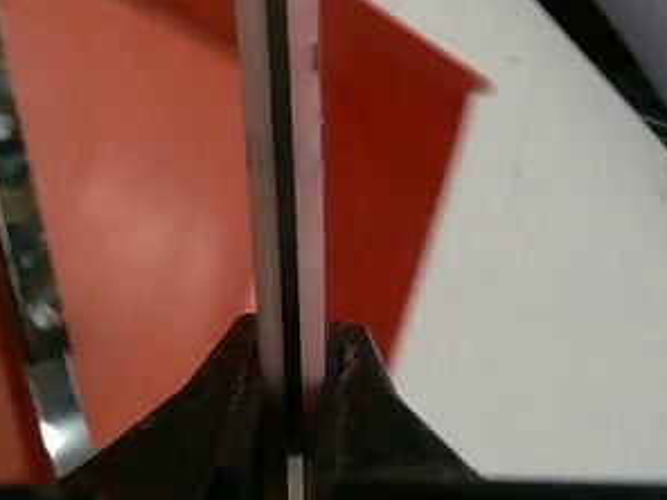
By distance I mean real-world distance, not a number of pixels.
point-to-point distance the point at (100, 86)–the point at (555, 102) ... 218 mm
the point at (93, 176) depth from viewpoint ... 233 mm
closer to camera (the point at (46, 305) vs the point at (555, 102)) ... The point at (46, 305)
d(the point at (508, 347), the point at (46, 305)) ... 217 mm
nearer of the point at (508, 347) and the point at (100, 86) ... The point at (100, 86)
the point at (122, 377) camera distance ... 244 mm
